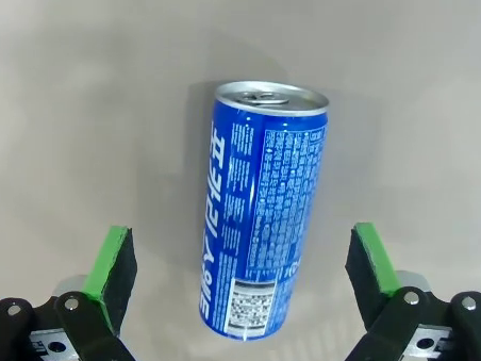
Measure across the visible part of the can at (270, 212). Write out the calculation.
Actual size ≈ 4.9 cm
Edges: (205, 204), (309, 218)
Apparent size = √((309 - 205)² + (218 - 204)²) = 105 px
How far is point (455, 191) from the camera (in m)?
0.205
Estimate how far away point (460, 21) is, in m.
0.175
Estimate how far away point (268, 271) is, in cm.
17.1
